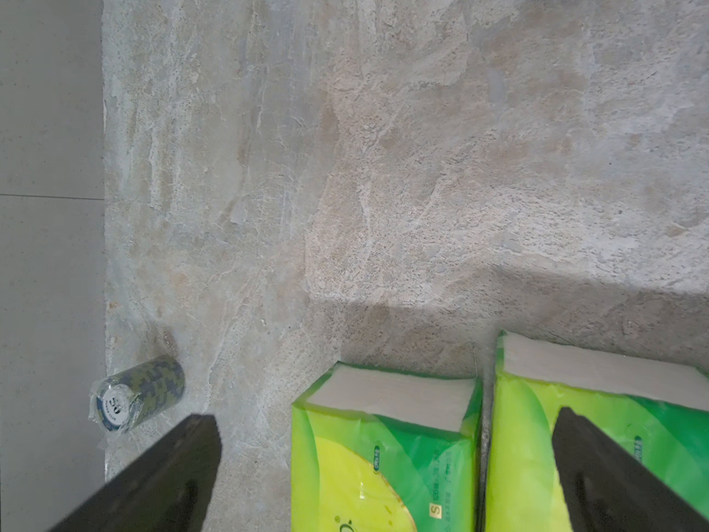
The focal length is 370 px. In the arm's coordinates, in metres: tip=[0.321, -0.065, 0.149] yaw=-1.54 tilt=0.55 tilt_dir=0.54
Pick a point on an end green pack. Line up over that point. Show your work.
End green pack: pixel (389, 455)
Going straight down, the gripper lands at: (452, 309)
Offset right in the picture ≈ -0.022 m
Offset up in the picture ≈ -0.051 m
Picture right, in the arm's axes = (cos(yaw), sin(yaw)) = (cos(-1.54), sin(-1.54)) = (0.031, -1.000)
Picture up, in the arm's axes = (-sin(yaw), cos(yaw)) = (1.000, 0.031)
Move = offset right × picture right + offset up × picture up = -0.022 × (0.031, -1.000) + (-0.051) × (1.000, 0.031) = (-0.052, 0.020) m
Goal = tip + move = (0.321, -0.065) + (-0.052, 0.020) = (0.269, -0.045) m
Length of the move = √((-0.052)² + 0.020²) = 0.056 m
Lined up before moving (within 0.02 m)? 0.056 ≥ 0.02, so no
